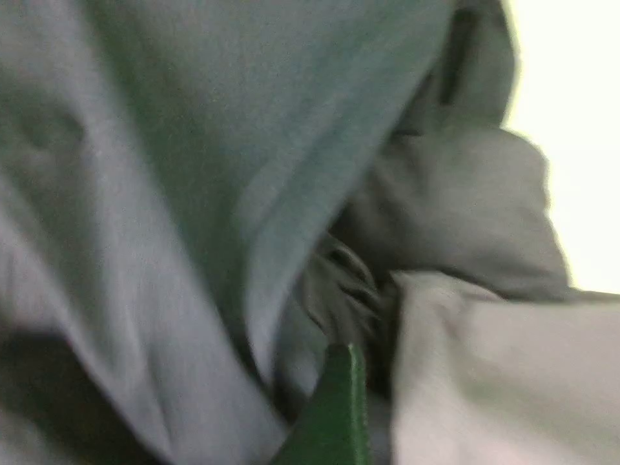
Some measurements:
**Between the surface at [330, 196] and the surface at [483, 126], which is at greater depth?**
surface at [483, 126]

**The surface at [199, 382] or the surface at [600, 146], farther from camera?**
surface at [600, 146]

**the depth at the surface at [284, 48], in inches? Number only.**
6.3

